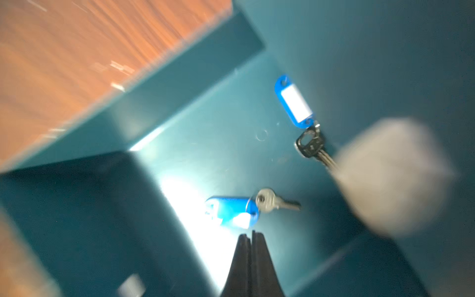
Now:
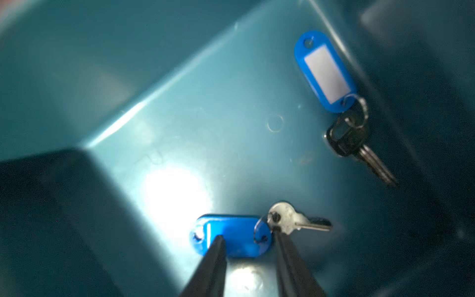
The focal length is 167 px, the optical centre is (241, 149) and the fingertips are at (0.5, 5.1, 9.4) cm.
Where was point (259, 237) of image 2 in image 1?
[250, 212]
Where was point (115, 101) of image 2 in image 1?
[153, 120]
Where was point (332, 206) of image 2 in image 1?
[300, 193]
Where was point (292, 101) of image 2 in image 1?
[273, 120]
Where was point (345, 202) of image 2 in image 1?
[308, 193]
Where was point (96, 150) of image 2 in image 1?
[136, 152]
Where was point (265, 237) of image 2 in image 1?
[254, 213]
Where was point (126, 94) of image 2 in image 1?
[160, 116]
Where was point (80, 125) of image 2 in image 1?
[129, 136]
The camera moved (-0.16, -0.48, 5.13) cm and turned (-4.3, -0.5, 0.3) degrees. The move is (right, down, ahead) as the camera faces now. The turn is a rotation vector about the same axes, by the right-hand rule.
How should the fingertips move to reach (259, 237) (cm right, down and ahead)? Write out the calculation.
Same point in image 1: (250, 212)
Lens distortion: small
With the camera's turn undone = (250, 212) rotated by (4.3, 0.5, -0.3) degrees = (252, 198)
Shift in y = 198 - 237 = -39 px
Pixels from centre = 198 - 149 = 49 px
Depth = (focal length * move down - pixels from centre * move ahead) / shift = (167 * (-0.48) - 49 * 5.13) / (-39) = (-80.16 - 251.37) / (-39) = -331.53 / (-39) = 8.5 cm
Right of the camera: about 0.9 cm
Down from the camera: about 4.2 cm
Offset = (right, down, depth) - fingertips = (0.9, 4.2, 8.5) - (0.5, 5.1, 9.4) = (0.4, -0.9, -0.9) cm
Between the fingers? maybe
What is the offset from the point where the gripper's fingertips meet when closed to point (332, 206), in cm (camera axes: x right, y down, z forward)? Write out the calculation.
Same point in image 1: (300, 193)
Lens distortion: small
With the camera's turn undone = (300, 193) rotated by (4.3, 0.5, -0.3) degrees = (301, 180)
Shift in x = 301 - 332 = -31 px
Pixels from centre = 301 - 241 = 60 px
Depth = (focal length * move right - pixels from centre * move ahead) / shift = (167 * (-0.16) - 60 * 5.13) / (-31) = (-26.72 - 307.8) / (-31) = -334.52 / (-31) = 10.8 cm
Right of the camera: about 5.9 cm
Down from the camera: about 3.4 cm
Offset = (right, down, depth) - fingertips = (5.9, 3.4, 10.8) - (0.5, 5.1, 9.4) = (5.4, -1.7, 1.4) cm
Between the fingers? no
